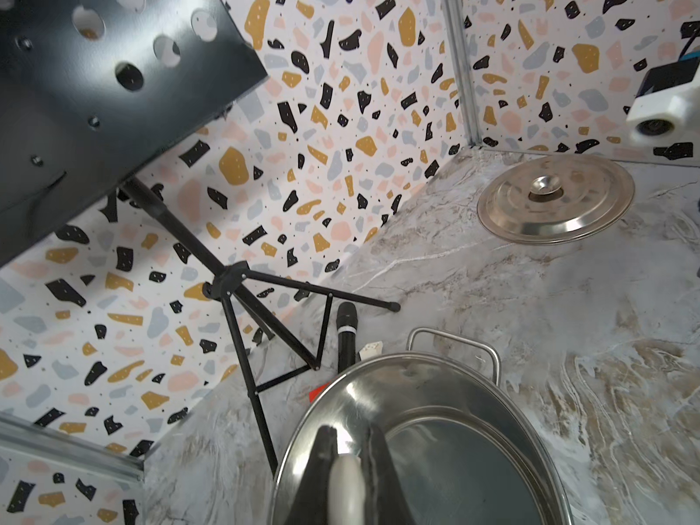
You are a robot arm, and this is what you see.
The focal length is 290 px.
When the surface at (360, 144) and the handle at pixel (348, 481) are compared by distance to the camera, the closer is the handle at pixel (348, 481).
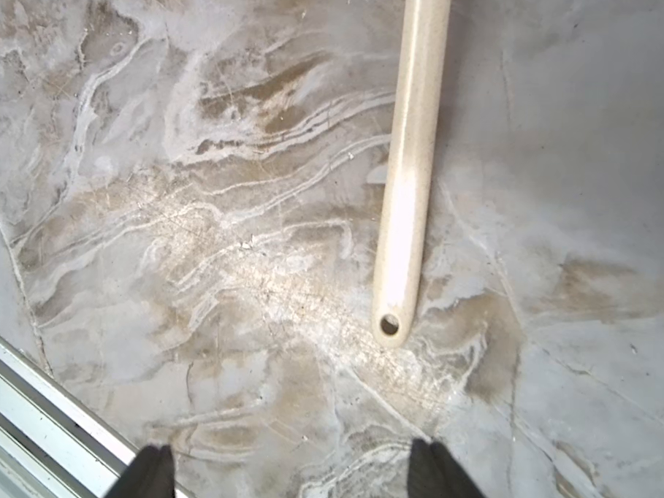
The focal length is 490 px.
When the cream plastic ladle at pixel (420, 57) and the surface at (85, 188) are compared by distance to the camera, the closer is the cream plastic ladle at pixel (420, 57).
